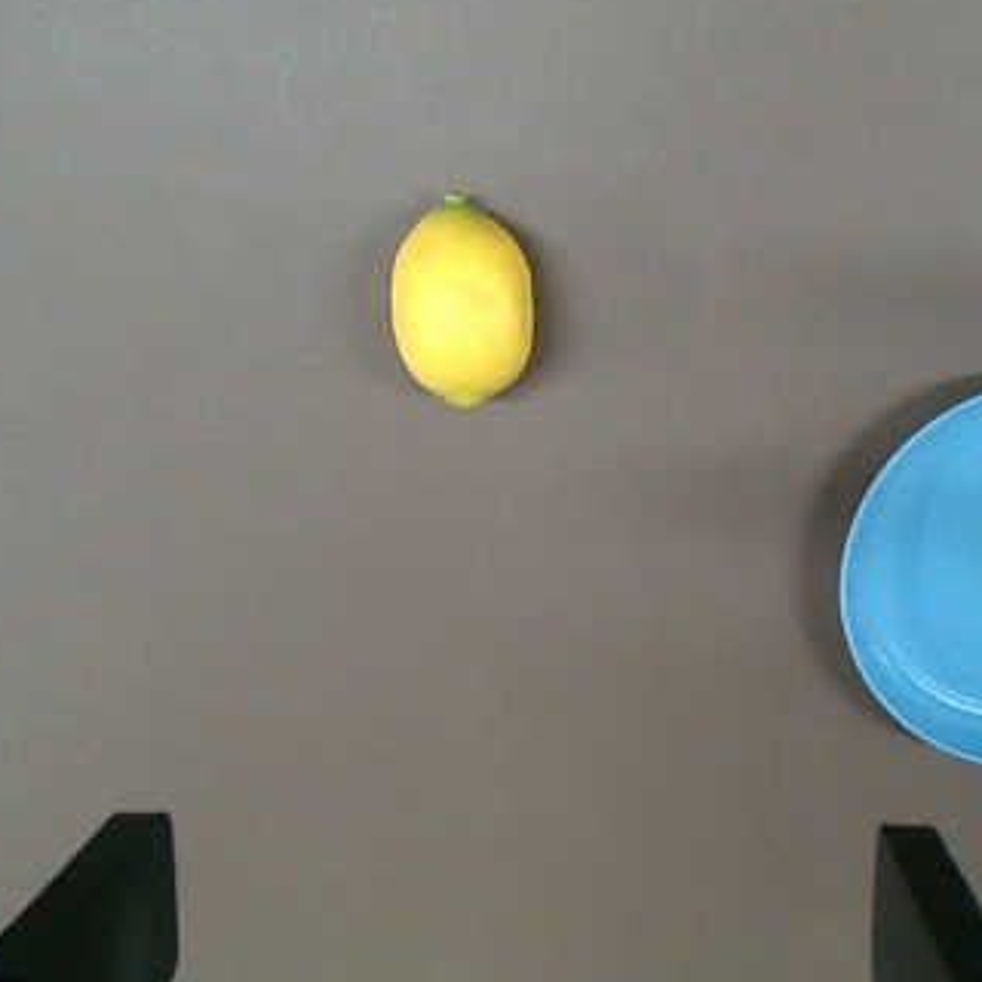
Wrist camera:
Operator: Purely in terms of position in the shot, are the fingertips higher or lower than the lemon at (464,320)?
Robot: Lower.
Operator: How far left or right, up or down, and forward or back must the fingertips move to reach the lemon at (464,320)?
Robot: Left: 48 millimeters, up: 80 millimeters, forward: 350 millimeters.
